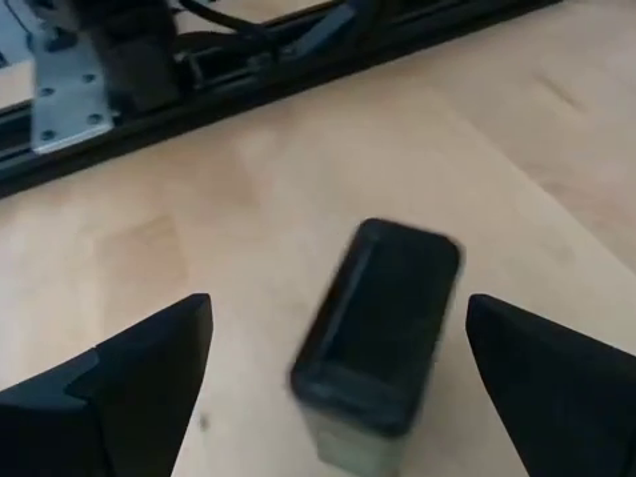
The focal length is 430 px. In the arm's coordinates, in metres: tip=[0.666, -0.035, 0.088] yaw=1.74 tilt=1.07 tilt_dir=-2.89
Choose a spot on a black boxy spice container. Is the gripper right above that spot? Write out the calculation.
Black boxy spice container: at (379, 331)
Spot straight below the gripper: (339, 319)
Offset right in the image: about 0.009 m
Offset up in the image: about -0.006 m
Image right, in the arm's axes = (cos(yaw), sin(yaw)) = (cos(1.74), sin(1.74)) = (-0.168, 0.986)
Image up, in the arm's axes = (-sin(yaw), cos(yaw)) = (-0.986, -0.168)
Move = offset right * image right + offset up * image up = 0.009 * (-0.168, 0.986) + (-0.006) * (-0.986, -0.168) = (0.004, 0.010) m
Target = tip + move = (0.666, -0.035) + (0.004, 0.010) = (0.670, -0.025) m
Distance to move = sqrt(0.004^2 + 0.010^2) = 0.011 m
Lined up (within 0.02 m)? 0.011 < 0.02, so yes
